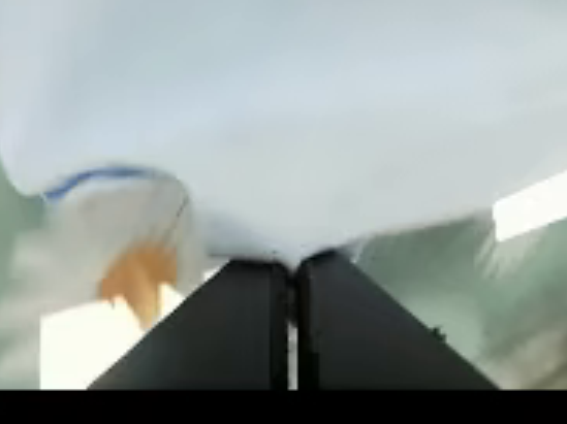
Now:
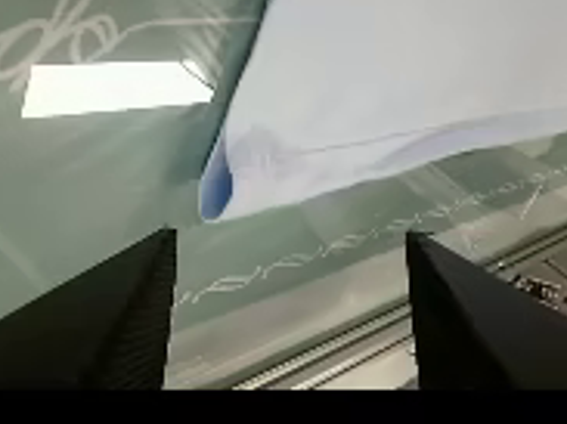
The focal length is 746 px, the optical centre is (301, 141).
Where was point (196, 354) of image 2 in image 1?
out of view
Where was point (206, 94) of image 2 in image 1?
out of view
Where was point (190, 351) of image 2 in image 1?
out of view
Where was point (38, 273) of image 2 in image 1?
out of view
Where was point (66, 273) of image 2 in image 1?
out of view
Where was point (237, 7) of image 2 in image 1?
out of view
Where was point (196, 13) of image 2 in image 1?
out of view
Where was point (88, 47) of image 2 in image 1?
out of view
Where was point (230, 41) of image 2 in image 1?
out of view
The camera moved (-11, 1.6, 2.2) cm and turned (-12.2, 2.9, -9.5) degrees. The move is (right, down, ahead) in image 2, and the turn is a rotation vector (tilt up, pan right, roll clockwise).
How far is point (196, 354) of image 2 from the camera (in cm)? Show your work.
Same point in image 1: out of view, so can't triangulate
Depth ≈ 29.1 cm
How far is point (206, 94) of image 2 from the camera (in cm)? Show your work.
Same point in image 1: out of view, so can't triangulate
Depth ≈ 21.2 cm
